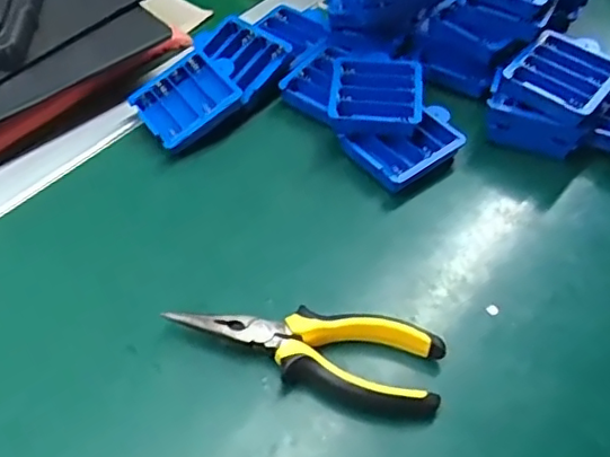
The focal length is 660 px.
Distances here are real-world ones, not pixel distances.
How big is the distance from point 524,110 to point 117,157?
293 millimetres

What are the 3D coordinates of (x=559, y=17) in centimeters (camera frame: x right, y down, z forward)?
(19.7, -16.4, 53.4)

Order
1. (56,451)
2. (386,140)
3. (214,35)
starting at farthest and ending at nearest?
(214,35), (386,140), (56,451)

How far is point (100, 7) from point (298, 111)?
0.18m

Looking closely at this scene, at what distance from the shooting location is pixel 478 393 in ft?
1.24

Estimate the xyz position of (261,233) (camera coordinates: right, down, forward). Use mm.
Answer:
(-32, 3, 470)

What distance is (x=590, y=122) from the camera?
459 mm

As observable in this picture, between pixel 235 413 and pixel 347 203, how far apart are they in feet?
0.57

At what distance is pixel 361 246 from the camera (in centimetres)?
44.8

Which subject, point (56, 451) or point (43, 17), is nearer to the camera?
point (56, 451)

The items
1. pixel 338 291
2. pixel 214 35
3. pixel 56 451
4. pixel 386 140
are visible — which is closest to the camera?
pixel 56 451

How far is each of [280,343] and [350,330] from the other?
0.04 meters

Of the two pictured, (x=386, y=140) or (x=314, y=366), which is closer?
(x=314, y=366)

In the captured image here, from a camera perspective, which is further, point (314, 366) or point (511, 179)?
point (511, 179)

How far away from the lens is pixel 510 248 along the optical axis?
43.8 cm

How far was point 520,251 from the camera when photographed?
43.8 centimetres

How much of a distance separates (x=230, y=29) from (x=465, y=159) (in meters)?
0.21

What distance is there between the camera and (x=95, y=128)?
48.8cm

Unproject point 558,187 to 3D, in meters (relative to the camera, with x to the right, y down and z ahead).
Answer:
(0.181, -0.029, 0.490)

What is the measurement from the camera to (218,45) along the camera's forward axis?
0.52 metres

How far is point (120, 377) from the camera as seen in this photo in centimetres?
37.9

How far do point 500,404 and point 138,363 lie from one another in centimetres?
20.6

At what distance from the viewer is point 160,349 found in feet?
1.27
